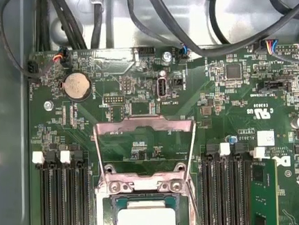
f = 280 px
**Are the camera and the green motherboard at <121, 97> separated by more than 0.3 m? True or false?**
false

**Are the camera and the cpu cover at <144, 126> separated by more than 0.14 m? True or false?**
true

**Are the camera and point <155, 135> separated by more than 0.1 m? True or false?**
true

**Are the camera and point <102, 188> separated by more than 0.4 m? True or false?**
false

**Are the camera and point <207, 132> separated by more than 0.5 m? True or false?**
false

